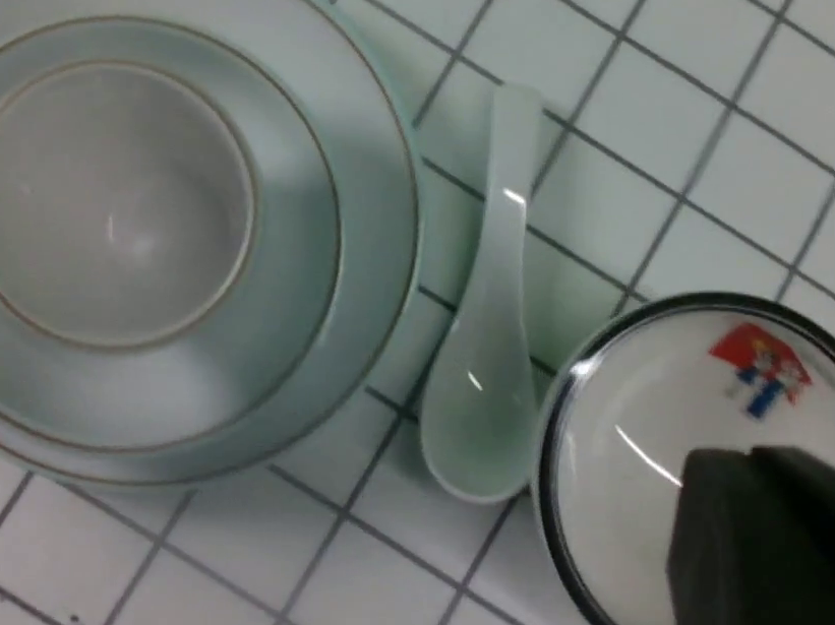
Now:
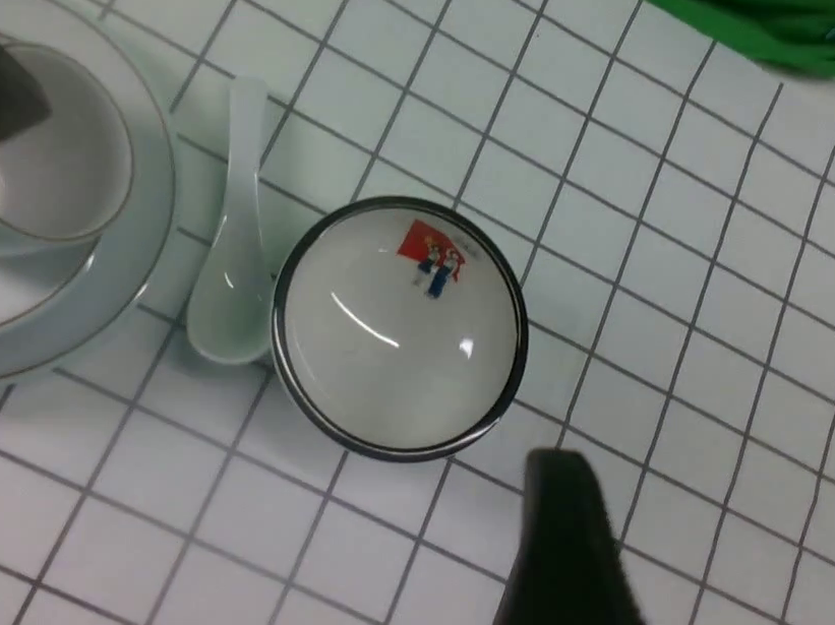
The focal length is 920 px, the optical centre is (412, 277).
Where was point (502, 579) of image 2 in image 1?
out of view
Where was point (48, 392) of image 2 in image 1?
[243, 483]
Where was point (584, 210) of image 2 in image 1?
out of view
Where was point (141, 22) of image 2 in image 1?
[391, 5]
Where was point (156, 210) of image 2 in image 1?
[391, 270]
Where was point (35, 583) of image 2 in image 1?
out of view
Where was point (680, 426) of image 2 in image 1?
out of view
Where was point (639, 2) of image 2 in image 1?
out of view
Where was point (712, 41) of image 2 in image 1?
out of view
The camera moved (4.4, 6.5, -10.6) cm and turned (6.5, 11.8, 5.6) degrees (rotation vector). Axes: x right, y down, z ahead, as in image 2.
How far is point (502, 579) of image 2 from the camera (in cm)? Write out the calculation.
Match in image 1: out of view, so can't triangulate
Estimated depth ~ 43.0 cm
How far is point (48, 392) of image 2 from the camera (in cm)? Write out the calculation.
Match in image 1: (243, 483)
Lens distortion: small
With the camera's turn undone = (243, 483) rotated by (-6.5, -11.8, -5.6) degrees = (56, 640)
Parallax in y = 640 - 392 = 248 px
Pixels from centre = 640 - 277 = 363 px
Depth = (focal length * move down - pixels from centre * move ahead) / parallax = (920 * 6.5 - 363 * (-10.6)) / 248 = (5980 - (-3847.8)) / 248 = 9827.8 / 248 = 39.6 cm
